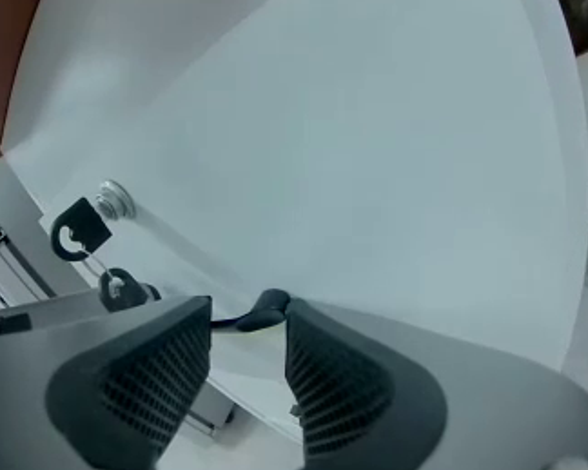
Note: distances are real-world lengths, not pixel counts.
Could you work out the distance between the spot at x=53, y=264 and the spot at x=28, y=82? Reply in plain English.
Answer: The segment joining the spot at x=53, y=264 and the spot at x=28, y=82 has a length of 42.0 centimetres.
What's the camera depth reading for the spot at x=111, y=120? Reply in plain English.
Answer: From the lens, the spot at x=111, y=120 is about 9.2 centimetres away.
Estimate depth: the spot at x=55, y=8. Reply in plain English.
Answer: The spot at x=55, y=8 is at a depth of 6.0 centimetres.
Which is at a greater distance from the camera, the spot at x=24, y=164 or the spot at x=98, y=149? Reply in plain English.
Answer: Ranking the spot at x=24, y=164 and the spot at x=98, y=149 by depth, the farther comes out as the spot at x=24, y=164.
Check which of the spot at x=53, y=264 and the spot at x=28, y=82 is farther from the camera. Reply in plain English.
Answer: Of the spot at x=53, y=264 and the spot at x=28, y=82, the camera is farther from the spot at x=53, y=264.
